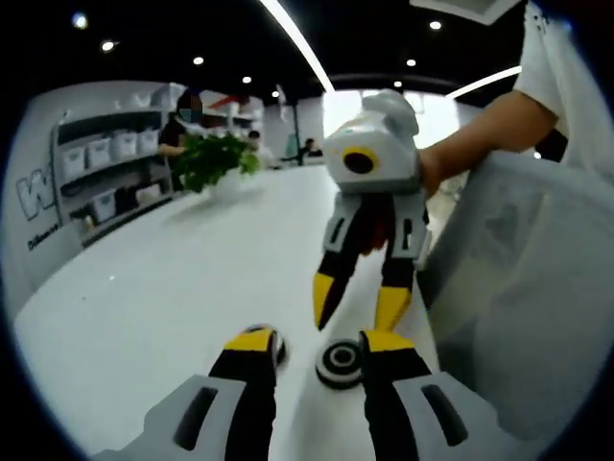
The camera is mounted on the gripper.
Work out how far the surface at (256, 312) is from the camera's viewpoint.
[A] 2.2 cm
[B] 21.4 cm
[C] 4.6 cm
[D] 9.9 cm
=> B
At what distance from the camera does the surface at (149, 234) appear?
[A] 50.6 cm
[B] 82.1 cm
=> A
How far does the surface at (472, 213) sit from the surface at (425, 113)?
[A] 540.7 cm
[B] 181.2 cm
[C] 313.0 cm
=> A
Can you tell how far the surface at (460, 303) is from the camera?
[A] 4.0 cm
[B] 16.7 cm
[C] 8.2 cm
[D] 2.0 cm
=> B
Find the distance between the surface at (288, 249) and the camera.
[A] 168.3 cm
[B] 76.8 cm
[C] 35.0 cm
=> C
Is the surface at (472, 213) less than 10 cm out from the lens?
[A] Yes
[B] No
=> B
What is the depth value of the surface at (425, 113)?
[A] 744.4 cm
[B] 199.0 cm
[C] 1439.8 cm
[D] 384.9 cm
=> D
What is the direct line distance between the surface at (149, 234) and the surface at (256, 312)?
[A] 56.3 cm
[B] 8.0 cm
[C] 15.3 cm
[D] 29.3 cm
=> A
